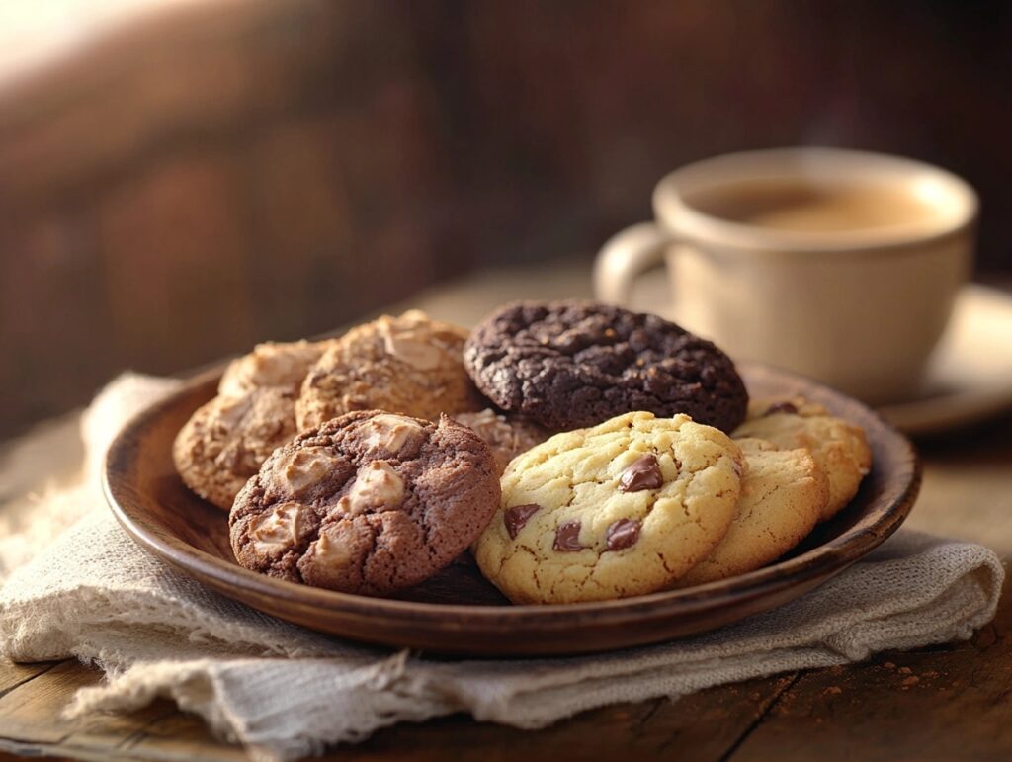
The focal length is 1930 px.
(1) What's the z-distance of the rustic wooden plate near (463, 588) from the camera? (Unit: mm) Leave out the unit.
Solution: 487
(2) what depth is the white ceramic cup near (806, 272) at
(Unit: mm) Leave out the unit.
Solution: 655
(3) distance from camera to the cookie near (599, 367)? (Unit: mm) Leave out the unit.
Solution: 521
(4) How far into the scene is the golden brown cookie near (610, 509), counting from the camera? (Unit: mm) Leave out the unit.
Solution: 472
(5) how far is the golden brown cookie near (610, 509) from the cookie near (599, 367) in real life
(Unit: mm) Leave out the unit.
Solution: 60
